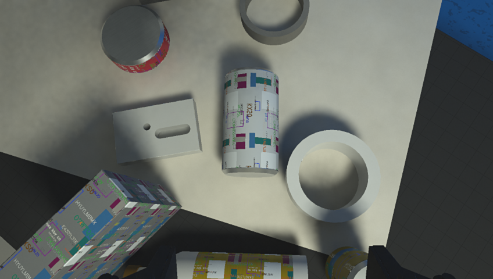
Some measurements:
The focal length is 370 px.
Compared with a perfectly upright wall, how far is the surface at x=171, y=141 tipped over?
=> Around 90 degrees.
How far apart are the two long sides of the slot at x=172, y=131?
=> Around 13 mm.
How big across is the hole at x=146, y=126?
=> Around 9 mm.
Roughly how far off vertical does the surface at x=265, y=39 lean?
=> Around 1 degree.
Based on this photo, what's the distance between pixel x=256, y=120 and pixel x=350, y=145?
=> Around 109 mm.
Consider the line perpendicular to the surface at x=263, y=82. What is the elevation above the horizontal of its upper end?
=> Around 63 degrees.
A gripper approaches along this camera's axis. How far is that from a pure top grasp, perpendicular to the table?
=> Around 12 degrees.
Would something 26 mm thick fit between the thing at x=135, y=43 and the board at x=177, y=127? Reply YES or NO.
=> YES.
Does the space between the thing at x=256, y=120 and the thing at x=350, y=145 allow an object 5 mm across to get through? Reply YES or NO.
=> YES.
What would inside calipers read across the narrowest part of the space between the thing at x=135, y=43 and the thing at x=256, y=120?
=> Around 96 mm.
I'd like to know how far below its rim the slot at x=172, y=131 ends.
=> Around 13 mm.
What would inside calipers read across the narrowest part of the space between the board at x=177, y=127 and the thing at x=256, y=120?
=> Around 32 mm.
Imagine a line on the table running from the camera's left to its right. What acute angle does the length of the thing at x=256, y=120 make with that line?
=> Around 89 degrees.
